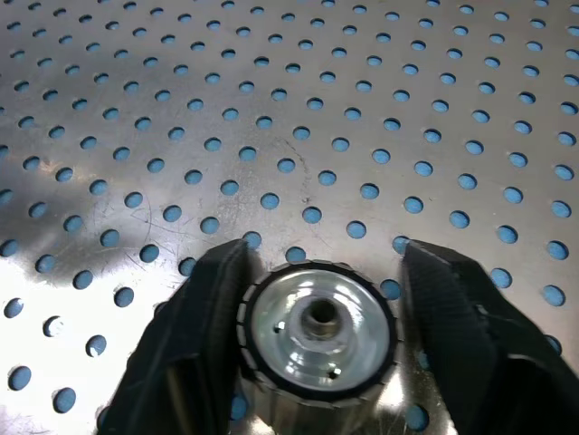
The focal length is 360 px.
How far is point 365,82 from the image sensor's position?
148 millimetres

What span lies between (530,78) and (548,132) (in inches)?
1.17

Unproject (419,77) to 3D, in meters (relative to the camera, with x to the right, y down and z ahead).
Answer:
(0.058, -0.059, 0.147)

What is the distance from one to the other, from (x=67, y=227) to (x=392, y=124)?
125 millimetres

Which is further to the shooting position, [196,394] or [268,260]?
[268,260]

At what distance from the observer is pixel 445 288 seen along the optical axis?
3.11 inches

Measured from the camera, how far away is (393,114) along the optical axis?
138 millimetres

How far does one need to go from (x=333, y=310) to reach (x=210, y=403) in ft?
0.108

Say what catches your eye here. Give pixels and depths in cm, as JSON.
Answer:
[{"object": "metal roller", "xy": [317, 340], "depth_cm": 7.9}]

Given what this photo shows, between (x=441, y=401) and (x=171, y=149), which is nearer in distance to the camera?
(x=441, y=401)

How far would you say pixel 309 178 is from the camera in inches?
4.97

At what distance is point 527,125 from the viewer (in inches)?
5.42

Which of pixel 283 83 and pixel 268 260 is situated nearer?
pixel 268 260

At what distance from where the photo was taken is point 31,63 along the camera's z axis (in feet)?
0.525

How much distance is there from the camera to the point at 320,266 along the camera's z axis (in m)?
0.092

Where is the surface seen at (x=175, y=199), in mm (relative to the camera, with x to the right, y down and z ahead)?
(-38, -6, 125)

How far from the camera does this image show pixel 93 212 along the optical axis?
12.3 cm

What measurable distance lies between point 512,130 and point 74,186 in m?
0.166
